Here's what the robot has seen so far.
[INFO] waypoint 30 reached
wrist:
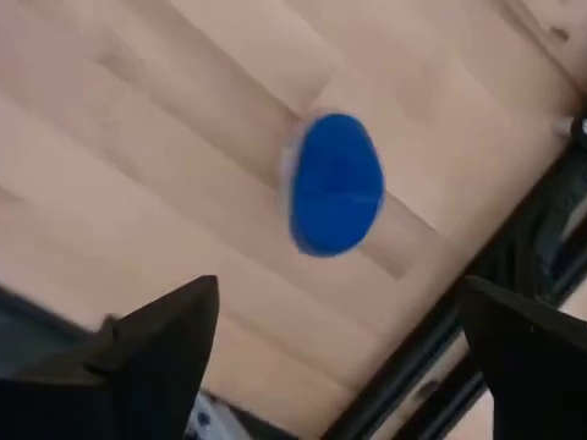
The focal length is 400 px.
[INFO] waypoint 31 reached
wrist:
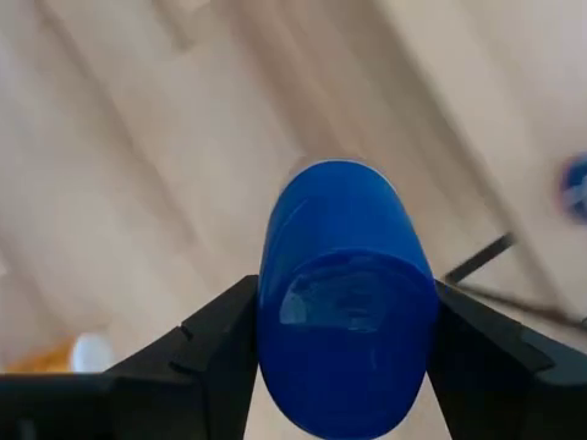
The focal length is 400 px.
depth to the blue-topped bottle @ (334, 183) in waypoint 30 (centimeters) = 17.2
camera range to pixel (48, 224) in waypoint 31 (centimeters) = 32.0
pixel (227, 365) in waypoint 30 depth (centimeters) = 28.2
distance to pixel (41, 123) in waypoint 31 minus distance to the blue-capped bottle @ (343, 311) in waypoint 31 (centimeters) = 23.9
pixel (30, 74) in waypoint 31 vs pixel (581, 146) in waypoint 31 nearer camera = pixel (581, 146) in waypoint 31
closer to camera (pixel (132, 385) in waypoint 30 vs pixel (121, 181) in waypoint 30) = pixel (132, 385) in waypoint 30
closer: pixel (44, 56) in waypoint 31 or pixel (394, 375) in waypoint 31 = pixel (394, 375) in waypoint 31
